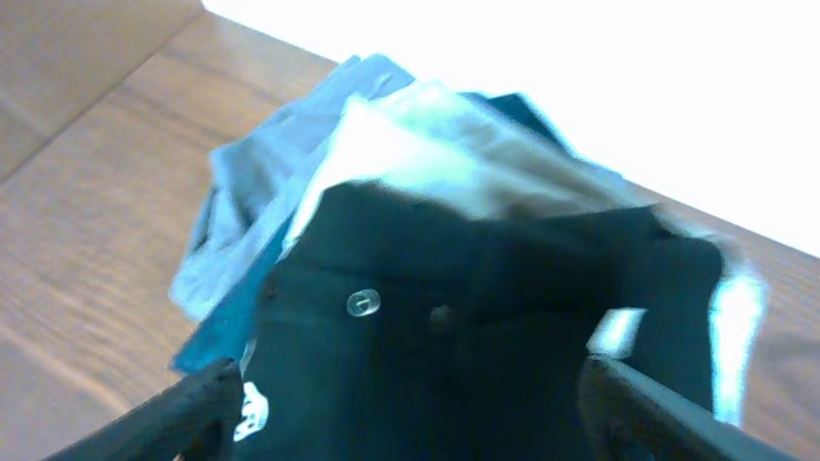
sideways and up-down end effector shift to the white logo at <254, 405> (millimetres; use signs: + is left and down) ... (+72, +82)
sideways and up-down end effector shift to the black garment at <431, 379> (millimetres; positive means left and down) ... (-9, +75)
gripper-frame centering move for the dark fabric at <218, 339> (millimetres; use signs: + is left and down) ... (+123, +106)
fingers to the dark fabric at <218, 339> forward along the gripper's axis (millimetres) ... 135
